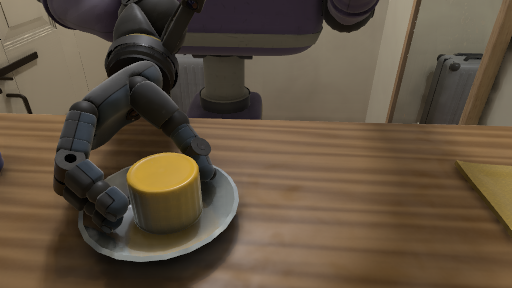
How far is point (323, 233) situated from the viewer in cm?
24.1

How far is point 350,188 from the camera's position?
0.937 ft

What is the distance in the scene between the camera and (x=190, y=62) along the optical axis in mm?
1977

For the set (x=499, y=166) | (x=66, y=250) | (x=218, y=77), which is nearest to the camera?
(x=66, y=250)

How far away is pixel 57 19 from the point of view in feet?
1.528

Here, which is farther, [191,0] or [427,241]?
[191,0]

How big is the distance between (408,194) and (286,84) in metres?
2.102

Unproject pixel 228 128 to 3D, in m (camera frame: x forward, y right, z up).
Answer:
(0.372, -0.030, 0.017)

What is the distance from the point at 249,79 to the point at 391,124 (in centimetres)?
199.0

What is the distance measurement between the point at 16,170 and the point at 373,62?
7.345 feet

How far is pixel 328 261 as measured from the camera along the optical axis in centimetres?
22.1

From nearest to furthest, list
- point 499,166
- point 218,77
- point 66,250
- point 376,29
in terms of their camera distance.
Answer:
point 66,250, point 499,166, point 218,77, point 376,29

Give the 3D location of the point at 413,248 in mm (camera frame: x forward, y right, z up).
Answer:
(231, 106, -70)

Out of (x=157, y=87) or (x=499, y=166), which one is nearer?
(x=157, y=87)

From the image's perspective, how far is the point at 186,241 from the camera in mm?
224

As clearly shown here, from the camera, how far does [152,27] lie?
32.6cm

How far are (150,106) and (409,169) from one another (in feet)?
0.756

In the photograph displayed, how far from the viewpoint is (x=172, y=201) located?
0.726 feet

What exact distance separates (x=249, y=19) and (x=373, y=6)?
8.20 inches

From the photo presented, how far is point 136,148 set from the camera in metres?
0.334

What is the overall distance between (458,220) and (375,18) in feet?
6.890

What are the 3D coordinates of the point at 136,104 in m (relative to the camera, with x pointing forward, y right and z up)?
(0.264, -0.092, 0.030)

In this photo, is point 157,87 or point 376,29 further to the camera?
point 376,29
